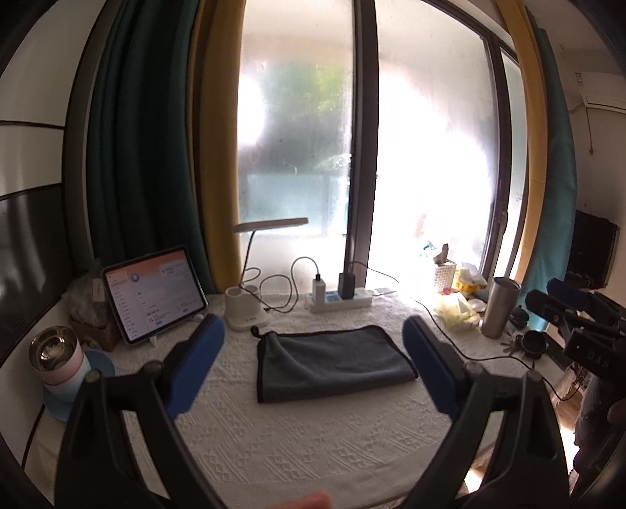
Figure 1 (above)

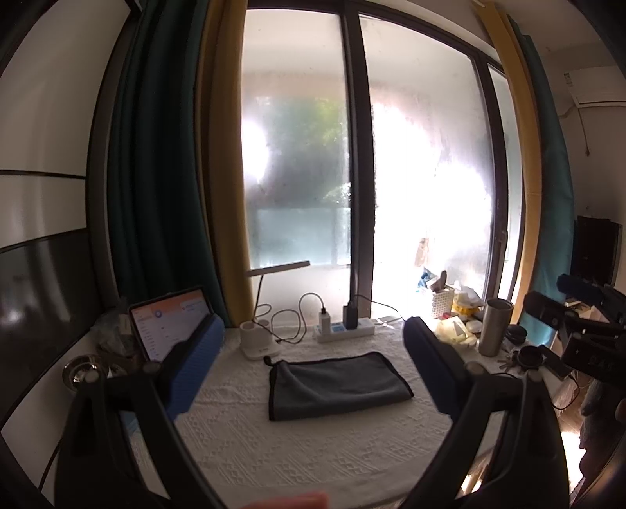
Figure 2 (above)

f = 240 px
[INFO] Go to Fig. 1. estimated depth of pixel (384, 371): 0.393 m
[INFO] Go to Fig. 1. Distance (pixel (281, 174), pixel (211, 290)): 0.416 m
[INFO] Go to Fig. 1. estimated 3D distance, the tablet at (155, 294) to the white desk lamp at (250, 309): 0.243 m
